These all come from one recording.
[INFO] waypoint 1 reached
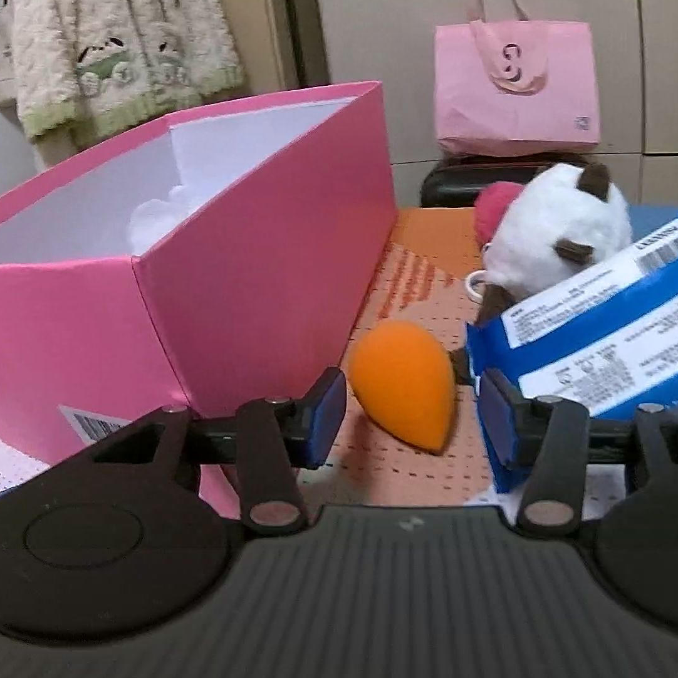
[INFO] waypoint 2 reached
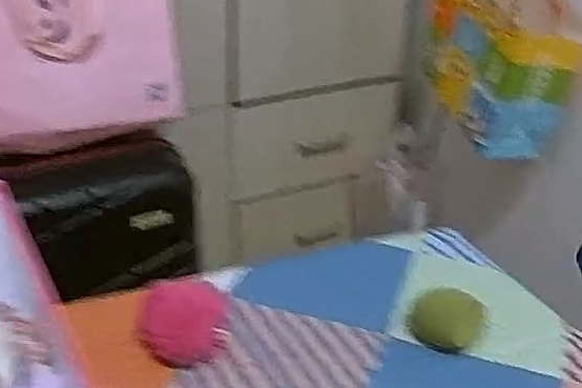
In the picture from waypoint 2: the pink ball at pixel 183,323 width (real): 0.058 meters
